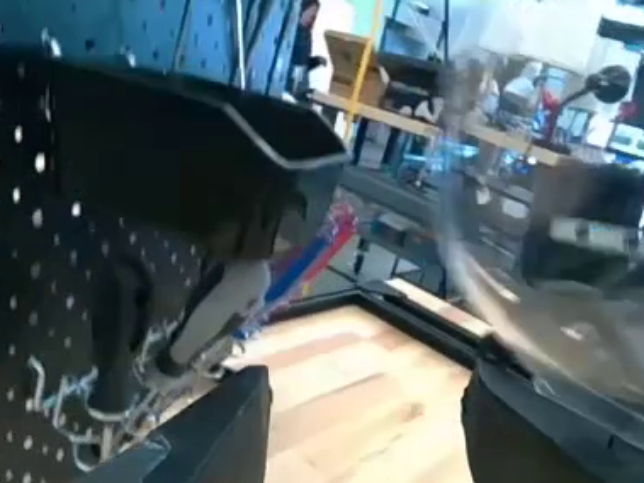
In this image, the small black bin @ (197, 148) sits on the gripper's left.
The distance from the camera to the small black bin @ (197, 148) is 0.197 m.
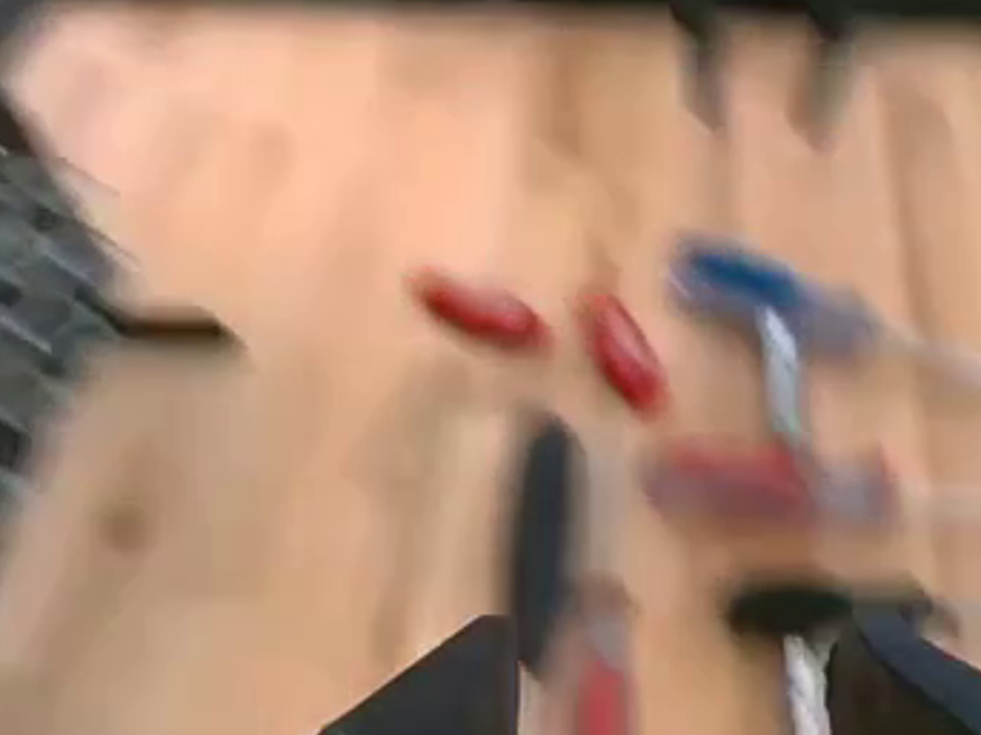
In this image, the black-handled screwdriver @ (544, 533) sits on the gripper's left.
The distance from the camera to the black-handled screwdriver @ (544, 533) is 0.381 m.
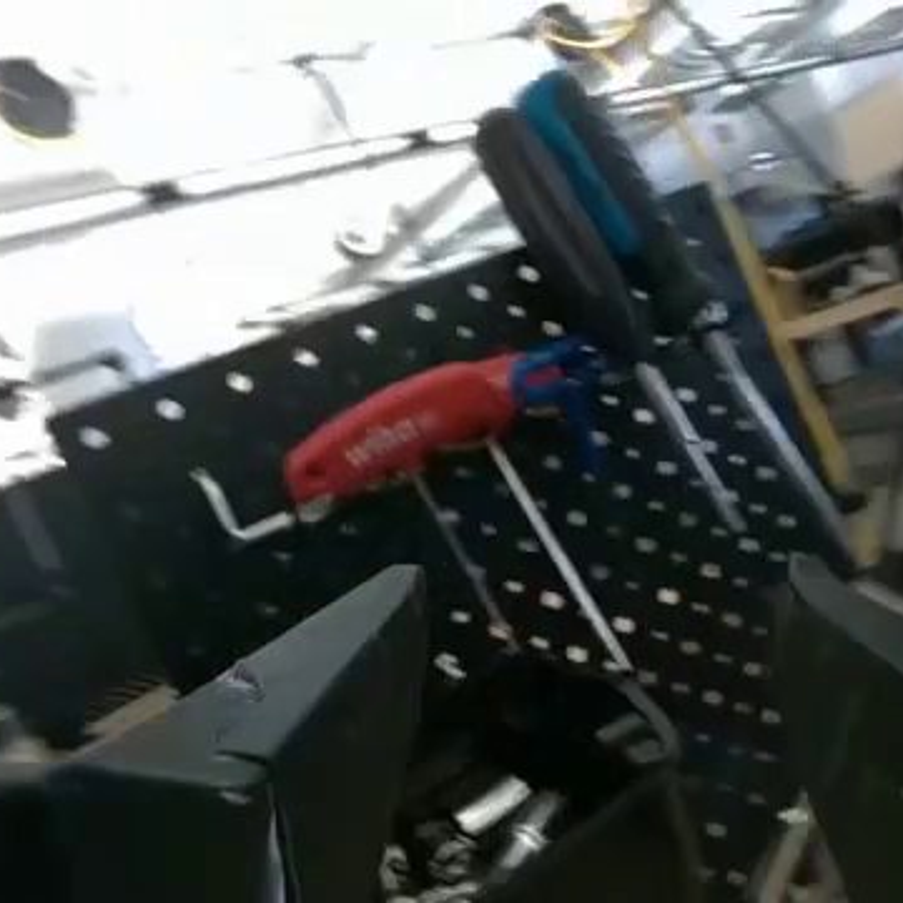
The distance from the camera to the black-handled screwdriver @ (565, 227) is 0.330 m.
